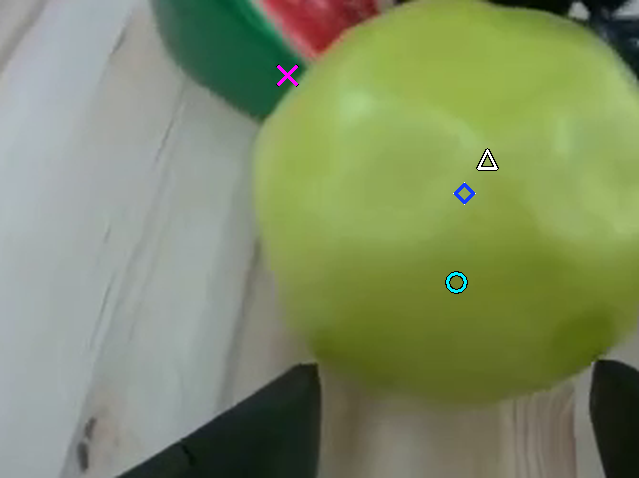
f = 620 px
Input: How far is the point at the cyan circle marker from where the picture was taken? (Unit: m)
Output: It's about 0.085 m away.
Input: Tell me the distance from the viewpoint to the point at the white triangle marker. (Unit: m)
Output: The depth is 0.082 m.
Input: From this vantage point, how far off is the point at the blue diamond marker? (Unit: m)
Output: Roughly 0.083 m from the viewpoint.
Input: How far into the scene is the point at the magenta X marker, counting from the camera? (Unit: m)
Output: Depth: 0.155 m.
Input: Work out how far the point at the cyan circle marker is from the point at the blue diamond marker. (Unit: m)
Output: Around 0.013 m, point to point.
